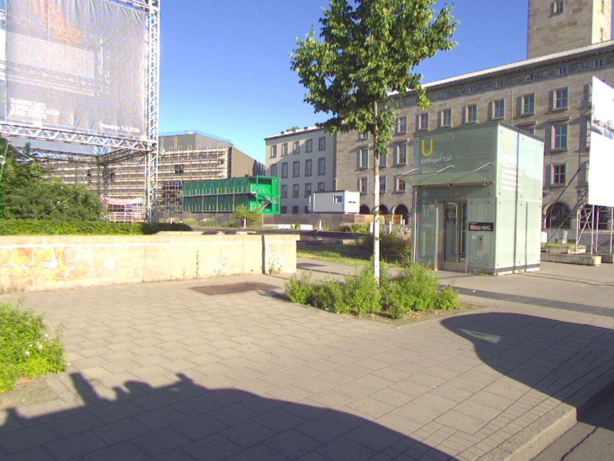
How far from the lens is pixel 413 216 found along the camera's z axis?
50.2ft

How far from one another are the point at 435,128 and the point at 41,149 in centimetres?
1510

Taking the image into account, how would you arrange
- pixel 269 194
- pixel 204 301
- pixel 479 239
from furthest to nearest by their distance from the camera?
pixel 269 194, pixel 479 239, pixel 204 301

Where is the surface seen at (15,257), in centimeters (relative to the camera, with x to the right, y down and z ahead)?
(-493, 45, 780)

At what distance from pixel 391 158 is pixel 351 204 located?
40.0 ft

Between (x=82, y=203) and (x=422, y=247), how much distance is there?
37.0 ft

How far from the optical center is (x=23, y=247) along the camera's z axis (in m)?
7.88

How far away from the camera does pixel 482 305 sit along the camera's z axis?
8512 millimetres

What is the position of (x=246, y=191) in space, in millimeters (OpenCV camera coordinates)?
(-9594, -5967, 74189)

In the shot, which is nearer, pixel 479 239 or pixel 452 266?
pixel 479 239

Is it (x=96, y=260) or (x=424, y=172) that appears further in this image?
(x=424, y=172)

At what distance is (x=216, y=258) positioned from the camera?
34.5 ft

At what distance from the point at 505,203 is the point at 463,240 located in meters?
2.93

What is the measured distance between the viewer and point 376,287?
847cm

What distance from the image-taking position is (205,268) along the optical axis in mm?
10331

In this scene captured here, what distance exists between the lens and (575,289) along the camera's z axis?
10570mm

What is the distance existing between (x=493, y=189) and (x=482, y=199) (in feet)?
1.33

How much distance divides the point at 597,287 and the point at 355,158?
216 feet

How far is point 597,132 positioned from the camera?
18068 millimetres

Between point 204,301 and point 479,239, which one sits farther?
point 479,239

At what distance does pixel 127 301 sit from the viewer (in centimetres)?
727

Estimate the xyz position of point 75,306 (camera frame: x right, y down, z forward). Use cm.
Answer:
(-334, 106, 669)

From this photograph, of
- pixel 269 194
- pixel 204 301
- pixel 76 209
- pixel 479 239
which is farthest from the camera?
pixel 269 194
